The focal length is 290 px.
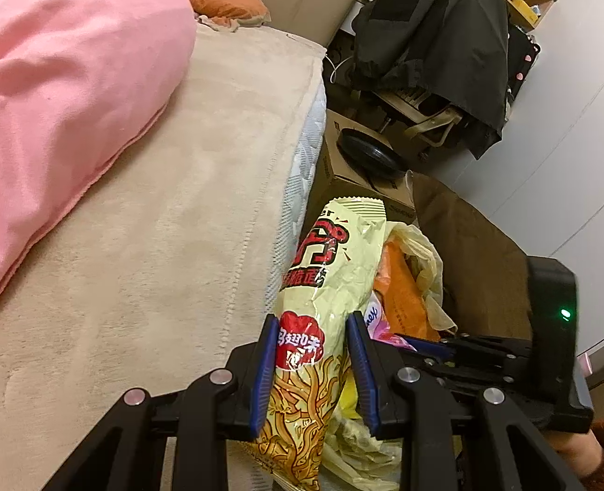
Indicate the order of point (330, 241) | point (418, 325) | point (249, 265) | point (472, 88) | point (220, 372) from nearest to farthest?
point (220, 372) < point (330, 241) < point (249, 265) < point (418, 325) < point (472, 88)

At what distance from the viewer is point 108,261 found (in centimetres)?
14.1

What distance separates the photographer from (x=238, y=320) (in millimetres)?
162

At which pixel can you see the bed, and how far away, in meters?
[151, 259], 0.157 meters

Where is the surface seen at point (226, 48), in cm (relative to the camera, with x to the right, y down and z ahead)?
(-16.0, -40.8, 47.7)

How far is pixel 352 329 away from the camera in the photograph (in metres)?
0.104

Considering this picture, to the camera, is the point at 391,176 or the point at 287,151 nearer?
the point at 287,151

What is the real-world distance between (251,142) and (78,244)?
19.8 centimetres

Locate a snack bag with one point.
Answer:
[314,329]

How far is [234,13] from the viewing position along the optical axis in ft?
2.112

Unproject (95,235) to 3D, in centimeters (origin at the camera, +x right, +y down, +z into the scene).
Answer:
(-13.0, -0.7, 14.6)

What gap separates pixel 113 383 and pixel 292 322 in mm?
97

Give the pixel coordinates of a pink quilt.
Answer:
(48, 96)

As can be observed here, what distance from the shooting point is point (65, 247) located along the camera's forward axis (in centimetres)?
13.1

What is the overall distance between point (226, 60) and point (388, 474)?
61.4cm

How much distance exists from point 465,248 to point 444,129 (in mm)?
884

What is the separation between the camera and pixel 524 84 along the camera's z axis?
3.183ft

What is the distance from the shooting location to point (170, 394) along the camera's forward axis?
2.79 inches

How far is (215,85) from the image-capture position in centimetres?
34.1
